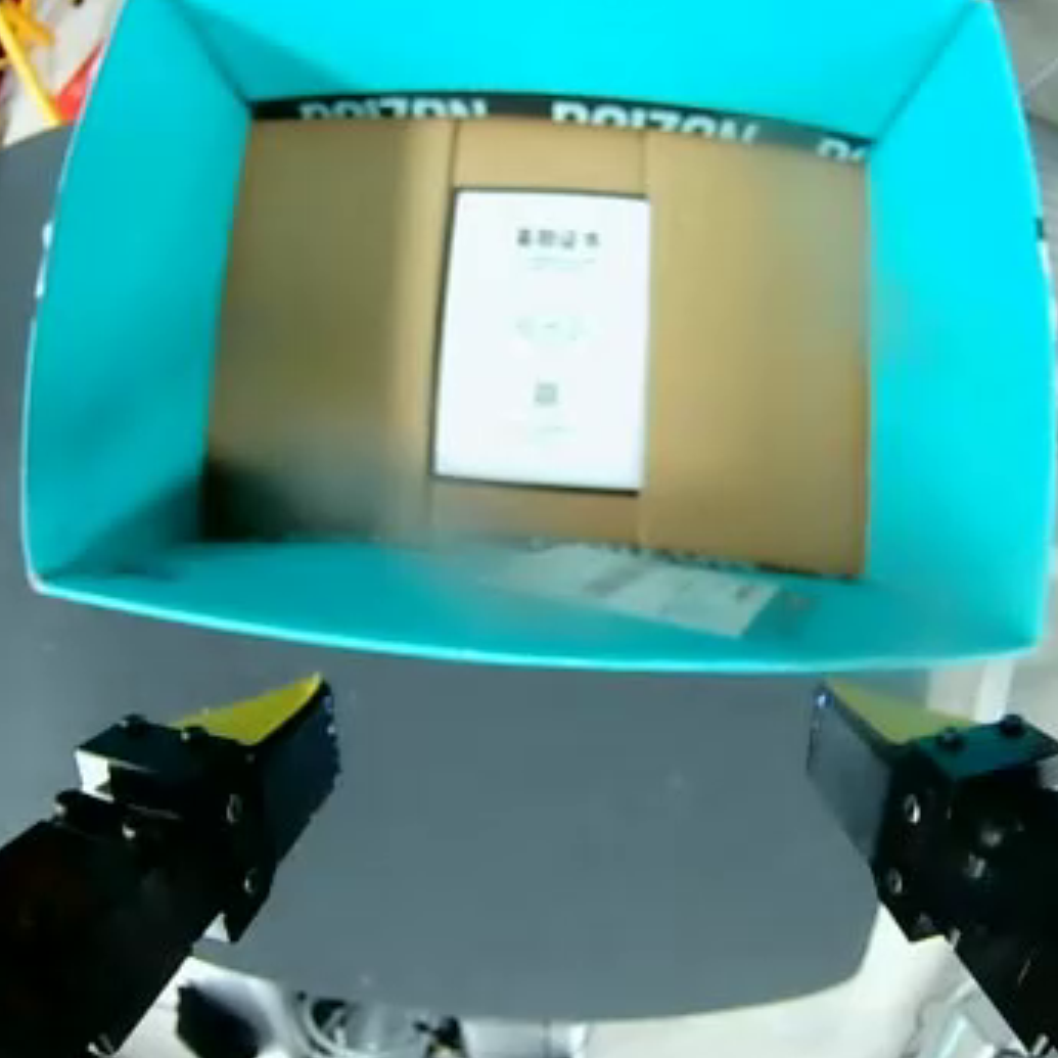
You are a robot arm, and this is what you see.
Compute the depth of the white label at (x=544, y=341) in camera coordinates.
1. 0.169 metres
2. 0.345 metres
2.
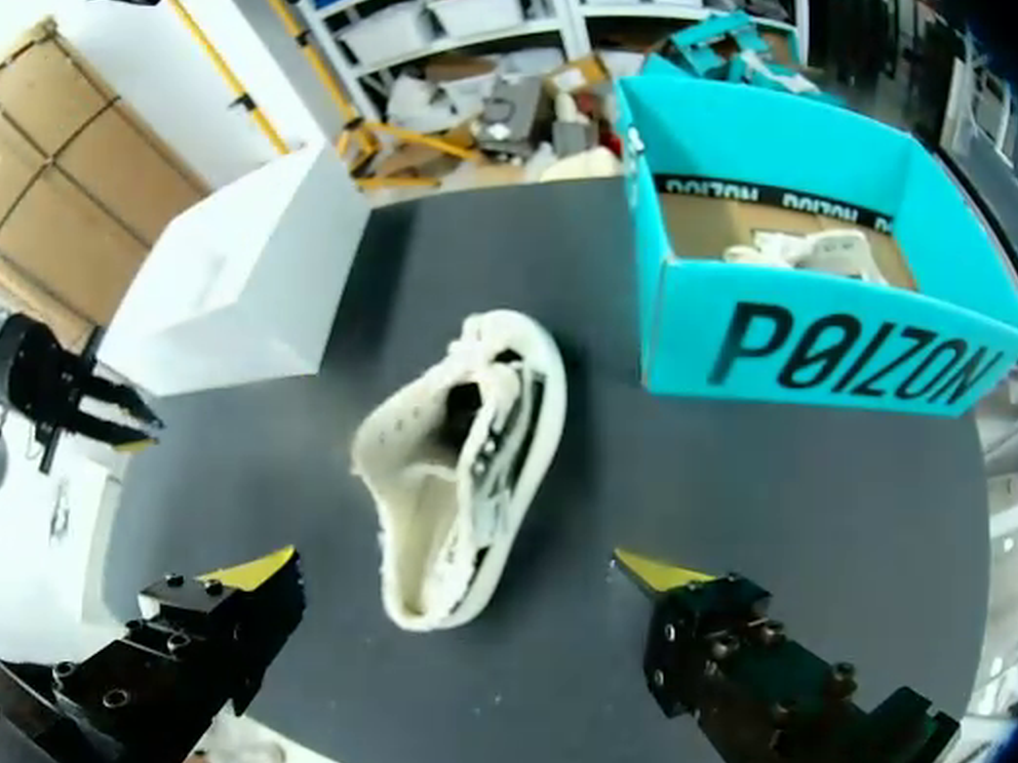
Compute the depth of the shoe at (x=467, y=451) in camera coordinates.
1. 0.240 metres
2. 0.162 metres
1.
